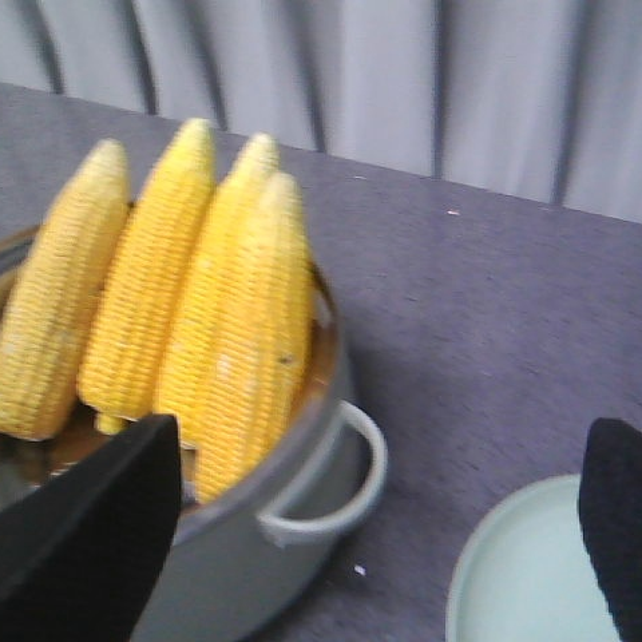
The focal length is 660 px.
Report the longest visible dimension of the corn at pixel (32, 367).
=> Roughly 172 millimeters.
How broad is the corn at pixel (32, 367)?
=> Roughly 46 millimeters.
